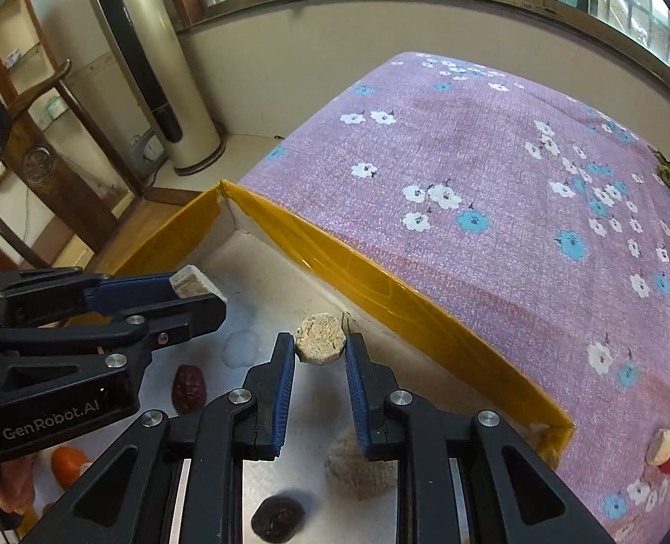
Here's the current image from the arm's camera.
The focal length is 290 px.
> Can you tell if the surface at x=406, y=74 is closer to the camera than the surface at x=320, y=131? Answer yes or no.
no
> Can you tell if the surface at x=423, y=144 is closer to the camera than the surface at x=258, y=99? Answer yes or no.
yes
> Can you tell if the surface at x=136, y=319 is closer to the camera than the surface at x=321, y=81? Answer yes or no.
yes
